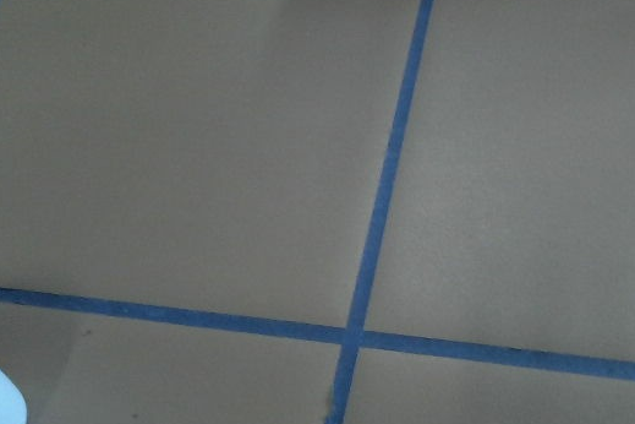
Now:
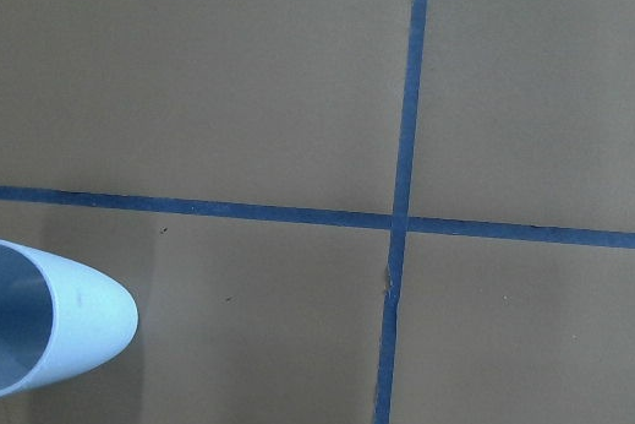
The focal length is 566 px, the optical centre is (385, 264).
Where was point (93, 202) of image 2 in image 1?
[23, 299]
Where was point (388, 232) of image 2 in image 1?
[338, 346]
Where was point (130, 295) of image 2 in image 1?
[23, 401]
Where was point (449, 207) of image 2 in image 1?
[412, 323]
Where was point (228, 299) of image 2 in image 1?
[135, 415]
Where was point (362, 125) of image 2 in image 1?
[325, 236]
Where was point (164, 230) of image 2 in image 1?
[87, 333]
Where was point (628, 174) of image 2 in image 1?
[623, 296]
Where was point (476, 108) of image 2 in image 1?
[448, 224]
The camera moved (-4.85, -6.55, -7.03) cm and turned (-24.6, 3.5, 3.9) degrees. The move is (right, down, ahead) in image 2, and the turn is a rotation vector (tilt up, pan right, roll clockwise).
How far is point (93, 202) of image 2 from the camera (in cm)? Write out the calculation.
In image 1: (23, 299)
Lens distortion: small
Corrected for the turn = (23, 299) rotated by (24.6, -3.5, -3.9) degrees = (-57, 72)
Parallax in x = -57 - 93 = -150 px
Pixels from centre = -57 - 385 = -442 px
Depth = (focal length * move right - pixels from centre * move ahead) / parallax = (566 * (-4.85) - (-442) * (-7.03)) / (-150) = (-2745.1 - 3107.26) / (-150) = -5852.36 / (-150) = 39.0 cm
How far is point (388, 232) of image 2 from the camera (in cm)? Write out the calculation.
In image 1: (338, 346)
Lens distortion: small
Corrected for the turn = (338, 346) rotated by (24.6, -3.5, -3.9) degrees = (298, 102)
Parallax in y = 102 - 232 = -130 px
Pixels from centre = 102 - 264 = -162 px
Depth = (focal length * move down - pixels from centre * move ahead) / parallax = (566 * (-6.55) - (-162) * (-7.03)) / (-130) = (-3707.3 - 1138.86) / (-130) = -4846.16 / (-130) = 37.3 cm
